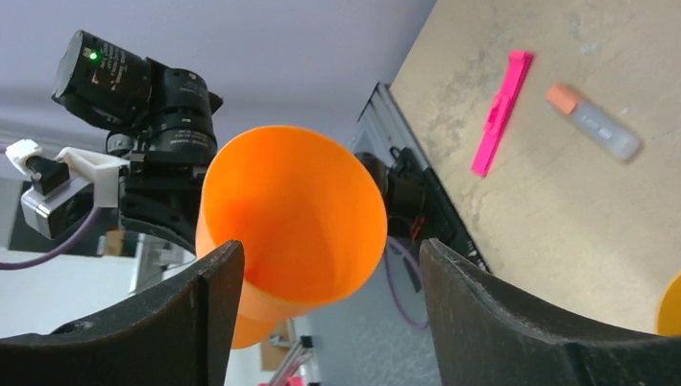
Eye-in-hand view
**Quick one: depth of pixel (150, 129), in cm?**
It's about 34.8 centimeters away.

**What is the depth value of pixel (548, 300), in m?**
0.438 meters or so.

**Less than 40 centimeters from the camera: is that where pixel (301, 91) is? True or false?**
False

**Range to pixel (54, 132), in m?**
Approximately 0.764 meters.

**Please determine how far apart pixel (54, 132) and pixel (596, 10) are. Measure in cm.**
I get 86.8 centimeters.

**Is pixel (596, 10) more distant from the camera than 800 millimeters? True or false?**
False

